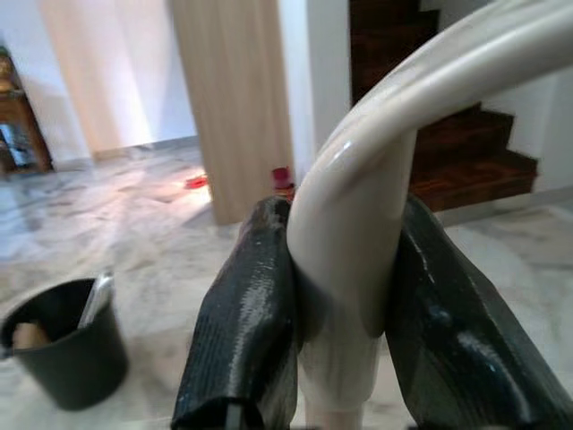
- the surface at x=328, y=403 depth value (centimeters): 9.4
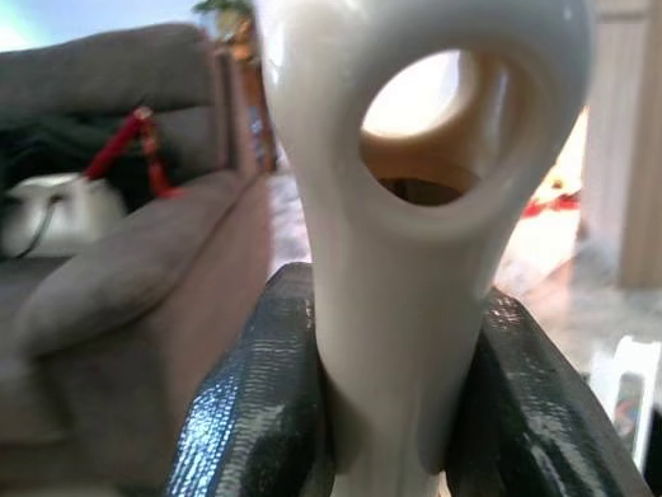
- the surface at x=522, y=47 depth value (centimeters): 6.4
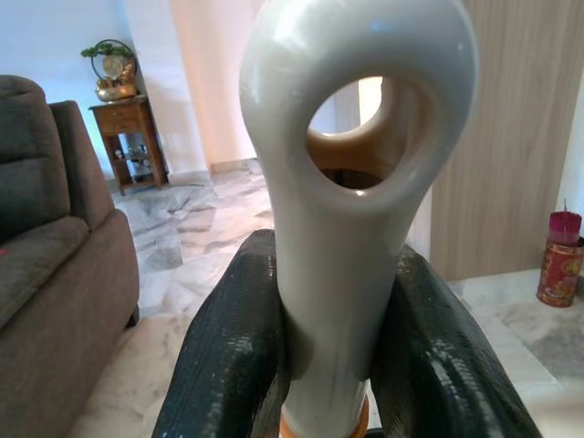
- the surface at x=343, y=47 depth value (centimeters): 7.5
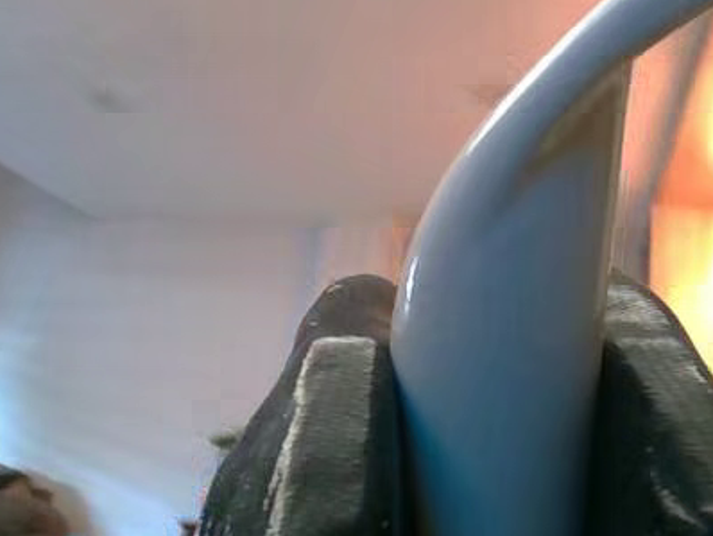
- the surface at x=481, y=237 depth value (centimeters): 6.4
